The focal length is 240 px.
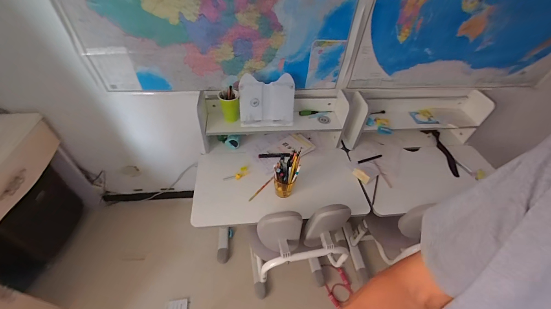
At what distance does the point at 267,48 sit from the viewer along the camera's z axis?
3.174 feet

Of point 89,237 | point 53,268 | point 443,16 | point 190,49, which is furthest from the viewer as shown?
point 89,237

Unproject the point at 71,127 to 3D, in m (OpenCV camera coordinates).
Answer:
(-0.978, -0.129, 1.148)

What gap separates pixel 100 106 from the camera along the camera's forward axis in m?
1.08

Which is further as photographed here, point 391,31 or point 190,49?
point 391,31

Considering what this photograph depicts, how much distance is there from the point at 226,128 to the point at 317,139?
17.91 inches

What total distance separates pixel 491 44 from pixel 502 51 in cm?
8.2

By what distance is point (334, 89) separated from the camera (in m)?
1.18

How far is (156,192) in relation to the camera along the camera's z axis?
1.55 meters

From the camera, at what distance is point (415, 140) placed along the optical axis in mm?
1282

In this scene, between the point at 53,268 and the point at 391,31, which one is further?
the point at 53,268

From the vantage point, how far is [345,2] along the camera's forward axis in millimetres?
959

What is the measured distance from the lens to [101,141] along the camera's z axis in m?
1.24

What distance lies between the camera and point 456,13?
103.0cm

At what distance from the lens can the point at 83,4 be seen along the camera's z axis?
2.559ft

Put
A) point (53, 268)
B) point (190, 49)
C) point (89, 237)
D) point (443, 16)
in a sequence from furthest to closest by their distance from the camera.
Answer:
point (89, 237) > point (53, 268) > point (443, 16) > point (190, 49)

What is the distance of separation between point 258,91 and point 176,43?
35.3 cm

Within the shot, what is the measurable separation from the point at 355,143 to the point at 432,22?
23.88 inches

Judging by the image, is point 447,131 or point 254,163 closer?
point 254,163

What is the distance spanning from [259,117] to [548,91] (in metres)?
1.46

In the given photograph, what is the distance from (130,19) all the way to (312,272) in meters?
1.41

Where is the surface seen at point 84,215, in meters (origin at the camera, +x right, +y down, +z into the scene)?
(-1.148, 0.367, 1.436)

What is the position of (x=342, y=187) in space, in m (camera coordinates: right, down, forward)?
(0.288, 0.143, 1.030)
